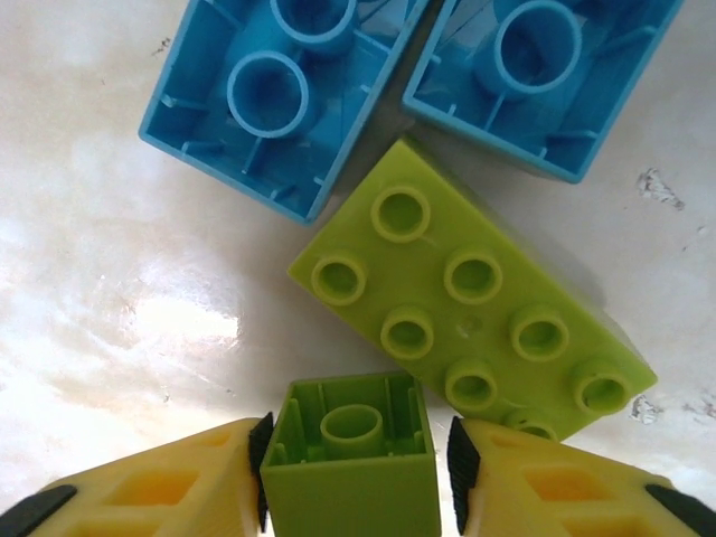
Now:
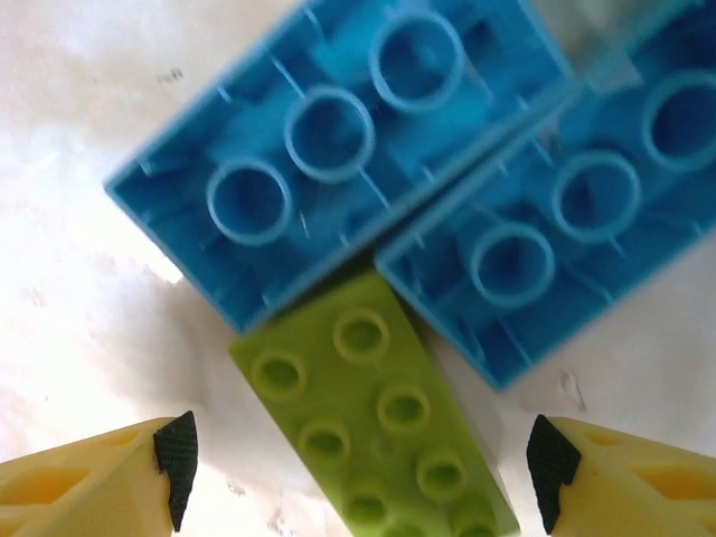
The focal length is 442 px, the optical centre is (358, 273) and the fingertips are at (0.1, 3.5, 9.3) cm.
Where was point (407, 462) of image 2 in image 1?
[499, 333]
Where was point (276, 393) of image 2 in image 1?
[344, 298]
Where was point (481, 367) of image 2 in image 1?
[547, 163]
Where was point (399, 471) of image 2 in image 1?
[494, 341]
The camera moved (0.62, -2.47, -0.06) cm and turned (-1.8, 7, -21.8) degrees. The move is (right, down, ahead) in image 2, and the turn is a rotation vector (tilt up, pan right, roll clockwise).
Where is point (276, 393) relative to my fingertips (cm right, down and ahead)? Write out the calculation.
In image 1: (344, 298)
Lens distortion: small
With the camera's turn undone = (344, 298) rotated by (1.8, -7, 21.8) degrees = (285, 267)
Parallax in y = 267 - 393 = -126 px
Pixels from centre = 267 - 273 = -6 px
Depth = (focal length * move down - pixels from centre * move ahead) / parallax = (442 * (-2.47) - (-6) * (-0.06)) / (-126) = (-1091.74 - 0.36) / (-126) = -1092.1 / (-126) = 8.7 cm
Right of the camera = (x - centre x) * depth / focal length = (276 - 358) * 8.7 / 442 = -1.6 cm
Down from the camera = (y - centre y) * depth / focal length = (393 - 273) * 8.7 / 442 = 2.4 cm
Offset = (right, down, depth) - fingertips = (-1.6, 2.4, 8.7) - (0.1, 3.5, 9.3) = (-1.7, -1.1, -0.6) cm
Between the fingers? maybe
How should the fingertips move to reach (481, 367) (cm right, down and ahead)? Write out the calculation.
In image 1: (547, 163)
Lens distortion: small
With the camera's turn undone = (547, 163) rotated by (1.8, -7, 21.8) degrees = (516, 219)
Parallax in y = 219 - 367 = -148 px
Pixels from centre = 219 - 273 = -54 px
Depth = (focal length * move down - pixels from centre * move ahead) / parallax = (442 * (-2.47) - (-54) * (-0.06)) / (-148) = (-1091.74 - 3.24) / (-148) = -1094.98 / (-148) = 7.4 cm
Right of the camera = (x - centre x) * depth / focal length = (481 - 358) * 7.4 / 442 = 2.1 cm
Down from the camera = (y - centre y) * depth / focal length = (367 - 273) * 7.4 / 442 = 1.6 cm
Offset = (right, down, depth) - fingertips = (2.1, 1.6, 7.4) - (0.1, 3.5, 9.3) = (2.0, -1.9, -1.9) cm
Between the fingers? no
